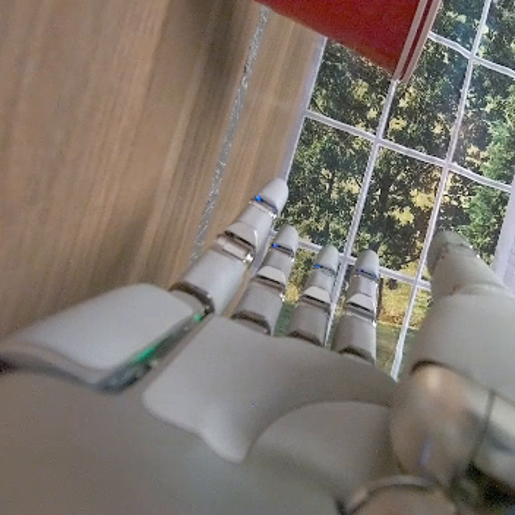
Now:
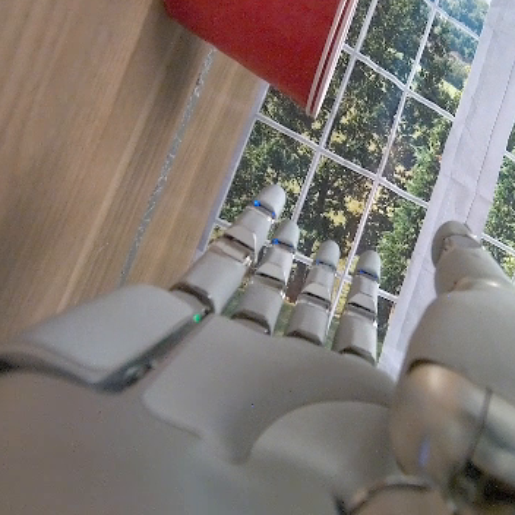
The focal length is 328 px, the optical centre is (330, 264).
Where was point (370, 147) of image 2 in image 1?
[436, 129]
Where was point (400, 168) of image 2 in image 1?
[472, 150]
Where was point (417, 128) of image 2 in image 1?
[490, 99]
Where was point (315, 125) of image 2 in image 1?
[370, 113]
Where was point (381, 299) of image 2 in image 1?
hidden
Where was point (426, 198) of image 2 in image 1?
[507, 180]
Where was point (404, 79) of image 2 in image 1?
[469, 45]
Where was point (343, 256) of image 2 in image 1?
[416, 257]
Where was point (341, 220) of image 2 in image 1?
[408, 217]
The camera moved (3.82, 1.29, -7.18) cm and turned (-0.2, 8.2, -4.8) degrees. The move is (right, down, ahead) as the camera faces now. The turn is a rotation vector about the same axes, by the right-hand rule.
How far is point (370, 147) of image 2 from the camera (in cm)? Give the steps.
Same point in image 1: (436, 129)
Lens distortion: small, but non-square pixels can throw off triangulation
Depth by eye ≈ 67.9 cm
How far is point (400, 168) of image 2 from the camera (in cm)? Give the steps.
Same point in image 1: (472, 150)
Lens distortion: small, but non-square pixels can throw off triangulation
Depth by eye ≈ 69.6 cm
